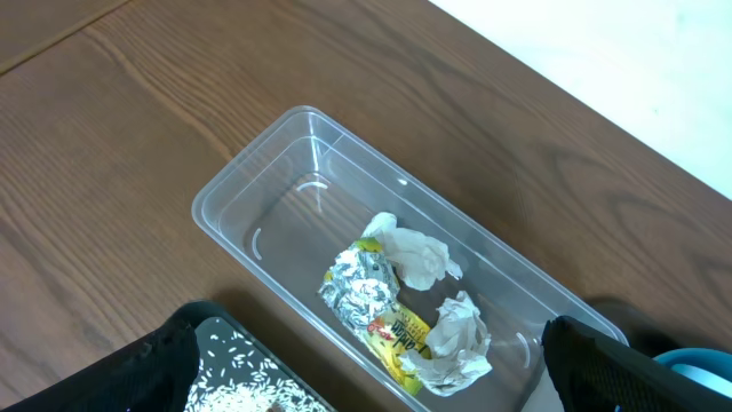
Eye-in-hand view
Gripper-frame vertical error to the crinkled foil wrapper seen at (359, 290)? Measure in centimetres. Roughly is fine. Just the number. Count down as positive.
13
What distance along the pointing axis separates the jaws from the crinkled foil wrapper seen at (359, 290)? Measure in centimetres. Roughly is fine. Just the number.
18
